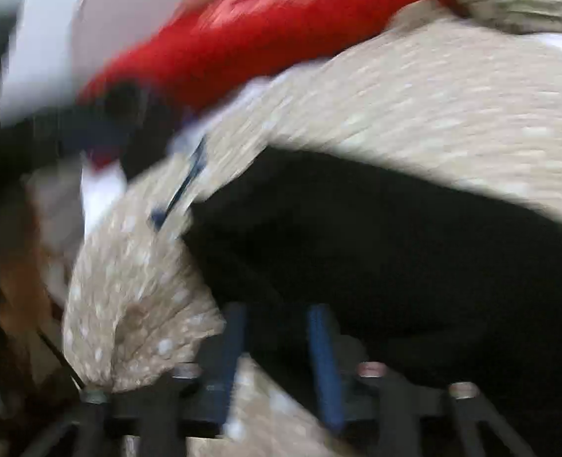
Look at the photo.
- Is the point at (360, 147) nearer the camera than the point at (142, 400) is? Write 1 for yes and 0 for no.
= 0
- Depth reading at the point at (106, 312)? (in cm) Just the number.
= 22.8
- Is the gap between the camera and the point at (256, 456) smaller than 9 cm? Write 1 for yes and 0 for no.
= 0
- Could you estimate how far the point at (332, 240) is from the camera? (in cm) Just the number.
= 20.1
- how far is it the point at (106, 312) to the point at (256, 456)
(in cm) Just the number.
= 17.7
- Work out which of the point at (506, 360) and the point at (162, 384) is closer to the camera.
= point at (162, 384)
